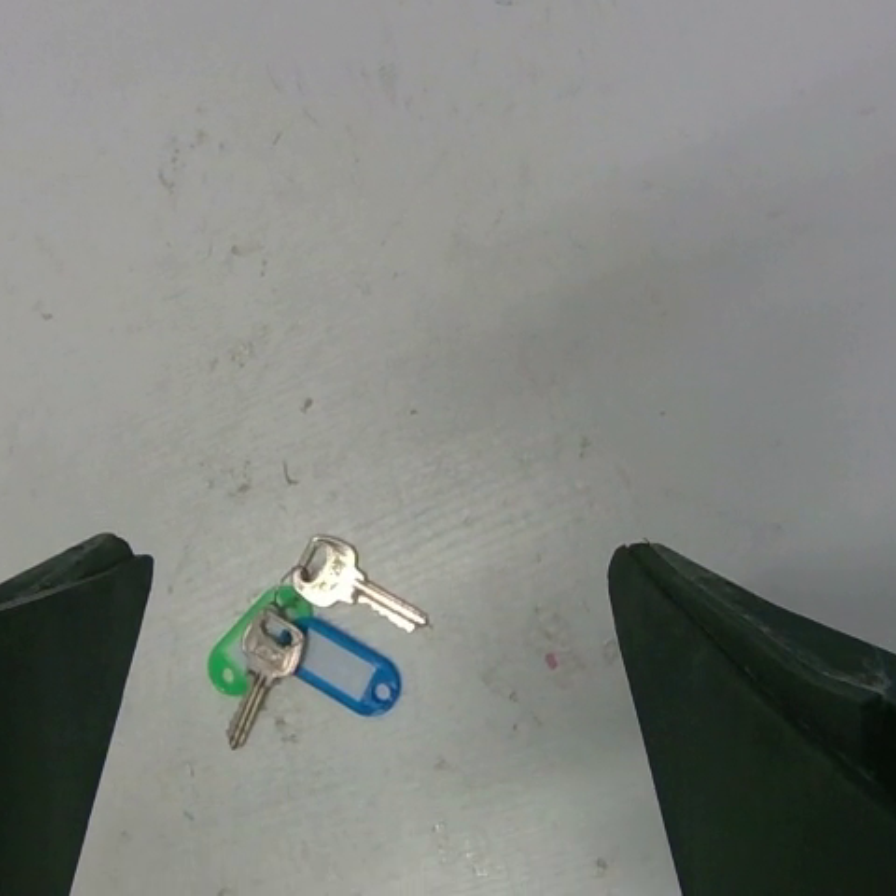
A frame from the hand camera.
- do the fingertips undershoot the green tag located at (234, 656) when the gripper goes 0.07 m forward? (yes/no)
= no
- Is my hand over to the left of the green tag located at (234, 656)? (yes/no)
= no
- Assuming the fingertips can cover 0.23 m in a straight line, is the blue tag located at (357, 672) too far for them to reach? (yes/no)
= no
